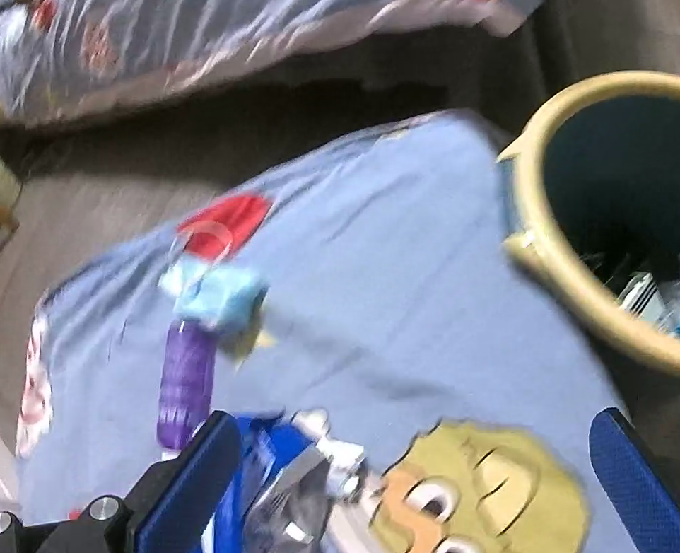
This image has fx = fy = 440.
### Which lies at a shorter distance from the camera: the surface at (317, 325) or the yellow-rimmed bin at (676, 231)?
The surface at (317, 325), I think.

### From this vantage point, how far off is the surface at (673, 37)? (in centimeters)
Roughly 63.4 centimeters.

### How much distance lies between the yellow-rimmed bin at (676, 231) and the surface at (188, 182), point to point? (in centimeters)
The distance is about 82.3 centimeters.

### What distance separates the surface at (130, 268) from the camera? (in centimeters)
It's roughly 37.8 centimeters from the lens.

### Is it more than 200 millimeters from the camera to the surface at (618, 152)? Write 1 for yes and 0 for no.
1

